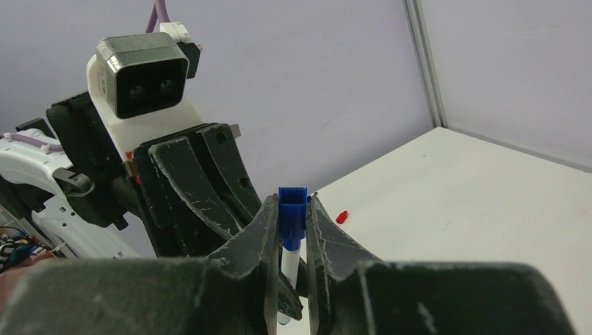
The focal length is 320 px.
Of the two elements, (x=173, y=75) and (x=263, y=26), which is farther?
(x=263, y=26)

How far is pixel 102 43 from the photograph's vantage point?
0.527 ft

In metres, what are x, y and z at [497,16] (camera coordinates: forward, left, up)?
(0.589, -0.379, 0.284)

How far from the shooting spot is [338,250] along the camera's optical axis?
0.083 m

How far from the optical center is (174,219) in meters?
0.190

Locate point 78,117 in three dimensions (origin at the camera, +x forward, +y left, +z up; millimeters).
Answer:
(227, 157, 36)

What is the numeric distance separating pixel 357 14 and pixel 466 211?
20.20 inches

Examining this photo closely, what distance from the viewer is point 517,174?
1.975 ft

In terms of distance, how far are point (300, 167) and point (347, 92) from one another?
231mm

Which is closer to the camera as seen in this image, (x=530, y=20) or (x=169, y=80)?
(x=169, y=80)

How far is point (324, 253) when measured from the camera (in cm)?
8.0

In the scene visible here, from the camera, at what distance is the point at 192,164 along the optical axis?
7.29 inches

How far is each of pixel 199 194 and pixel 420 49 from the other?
0.804m

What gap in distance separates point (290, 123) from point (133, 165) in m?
0.644

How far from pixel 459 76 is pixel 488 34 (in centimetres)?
14.1

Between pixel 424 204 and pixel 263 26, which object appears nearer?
pixel 424 204

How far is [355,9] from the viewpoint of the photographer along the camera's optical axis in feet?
2.474

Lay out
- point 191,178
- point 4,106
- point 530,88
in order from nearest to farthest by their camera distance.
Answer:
point 191,178 → point 530,88 → point 4,106

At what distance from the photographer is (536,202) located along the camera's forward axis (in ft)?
1.732

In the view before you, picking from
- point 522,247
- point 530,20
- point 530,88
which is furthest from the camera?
point 530,88

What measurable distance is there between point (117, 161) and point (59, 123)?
0.157 feet

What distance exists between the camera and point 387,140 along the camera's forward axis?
0.900 m

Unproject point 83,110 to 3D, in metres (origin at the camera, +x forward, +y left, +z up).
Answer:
(0.227, 0.153, 0.041)
